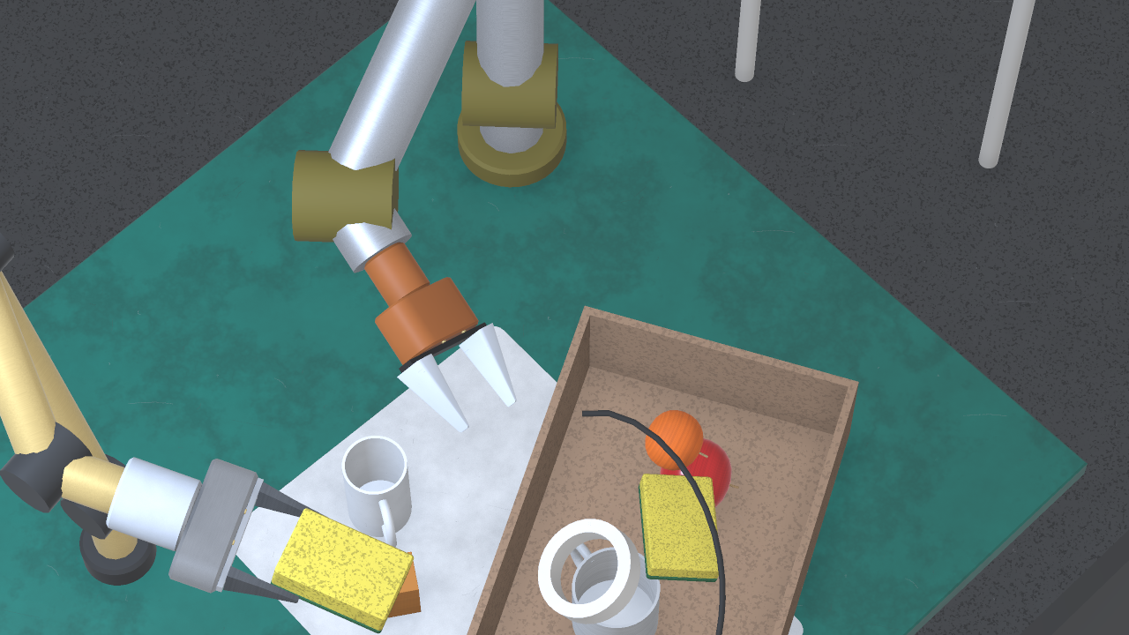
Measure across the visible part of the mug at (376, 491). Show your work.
Real span: about 6.7 cm
Edges: (345, 495), (409, 488)
Apparent span = sqrt((409 - 345)^2 + (495 - 488)^2) = 64 px
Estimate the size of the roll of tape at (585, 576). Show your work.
Real span: about 10.2 cm
Edges: (561, 613), (617, 529)
Apparent span = sqrt((617 - 561)^2 + (613 - 529)^2) = 101 px
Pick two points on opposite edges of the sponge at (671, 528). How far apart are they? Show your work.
Real span: about 7.0 cm
Edges: (642, 531), (708, 525)
Apparent span = sqrt((708 - 642)^2 + (531 - 525)^2) = 66 px
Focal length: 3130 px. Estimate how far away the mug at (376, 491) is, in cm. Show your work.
Depth = focal length * real span / apparent span = 3130 * 6.7 / 64 = 327.7 cm
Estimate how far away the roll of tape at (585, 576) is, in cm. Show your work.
Depth = focal length * real span / apparent span = 3130 * 10.2 / 101 = 316.1 cm
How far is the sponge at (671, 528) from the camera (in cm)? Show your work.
Depth = focal length * real span / apparent span = 3130 * 7.0 / 66 = 332.0 cm
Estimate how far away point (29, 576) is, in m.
3.291
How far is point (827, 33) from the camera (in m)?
4.645
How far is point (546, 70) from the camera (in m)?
3.393
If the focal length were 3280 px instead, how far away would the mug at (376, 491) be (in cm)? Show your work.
Depth = focal length * real span / apparent span = 3280 * 6.7 / 64 = 343.4 cm
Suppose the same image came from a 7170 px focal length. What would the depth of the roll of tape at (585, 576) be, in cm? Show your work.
Depth = focal length * real span / apparent span = 7170 * 10.2 / 101 = 724.1 cm
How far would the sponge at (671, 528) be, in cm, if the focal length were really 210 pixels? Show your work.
Depth = focal length * real span / apparent span = 210 * 7.0 / 66 = 22.3 cm
